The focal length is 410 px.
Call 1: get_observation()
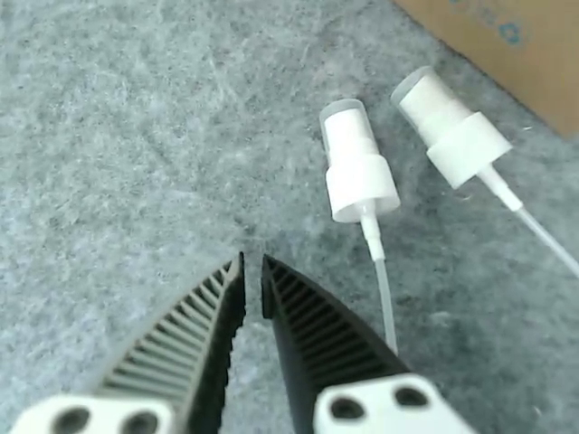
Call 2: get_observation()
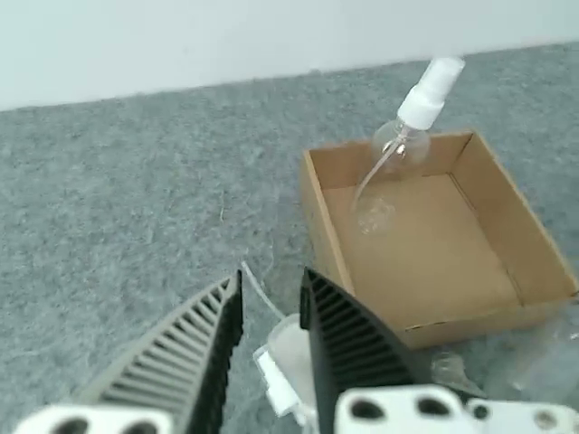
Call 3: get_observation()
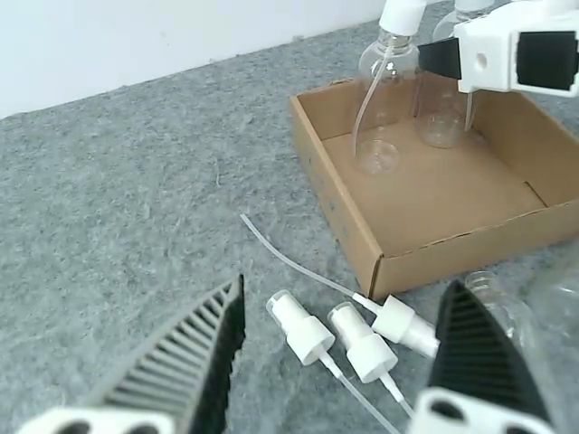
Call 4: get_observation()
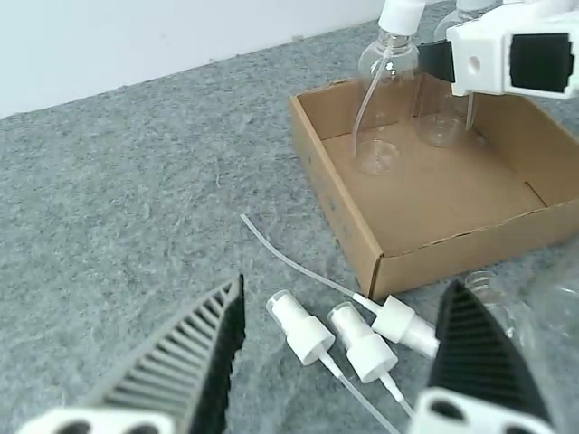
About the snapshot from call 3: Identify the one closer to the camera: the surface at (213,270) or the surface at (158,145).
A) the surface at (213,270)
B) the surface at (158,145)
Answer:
A)
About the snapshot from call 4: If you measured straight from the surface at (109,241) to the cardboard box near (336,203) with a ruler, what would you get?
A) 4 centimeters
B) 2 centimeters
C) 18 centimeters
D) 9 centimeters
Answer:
C)
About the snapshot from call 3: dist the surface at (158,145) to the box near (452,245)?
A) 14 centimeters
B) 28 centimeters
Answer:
B)
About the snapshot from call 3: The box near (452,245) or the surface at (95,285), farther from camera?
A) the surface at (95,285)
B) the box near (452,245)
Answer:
A)
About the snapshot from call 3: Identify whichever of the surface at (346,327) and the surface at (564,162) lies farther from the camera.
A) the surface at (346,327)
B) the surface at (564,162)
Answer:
B)
